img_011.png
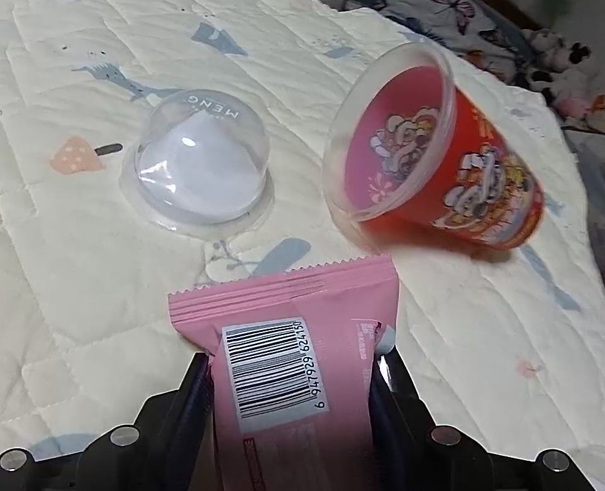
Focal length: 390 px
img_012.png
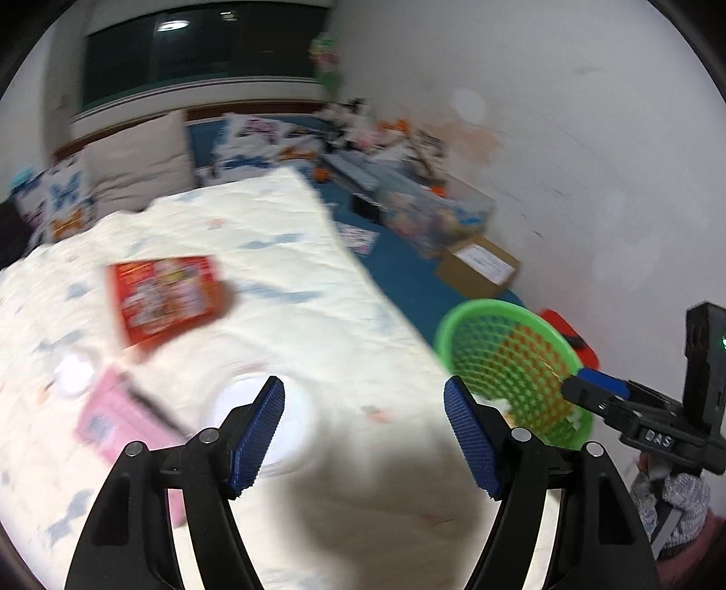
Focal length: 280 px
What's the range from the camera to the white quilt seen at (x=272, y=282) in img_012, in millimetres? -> Roughly 302mm from the viewpoint.
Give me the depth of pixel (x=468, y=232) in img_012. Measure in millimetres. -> The depth is 948mm.
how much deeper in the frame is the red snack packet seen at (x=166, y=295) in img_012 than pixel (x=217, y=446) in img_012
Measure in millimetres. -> It's 126mm deeper.
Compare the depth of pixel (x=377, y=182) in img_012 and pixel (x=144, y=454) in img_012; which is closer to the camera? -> The closer one is pixel (x=144, y=454) in img_012.
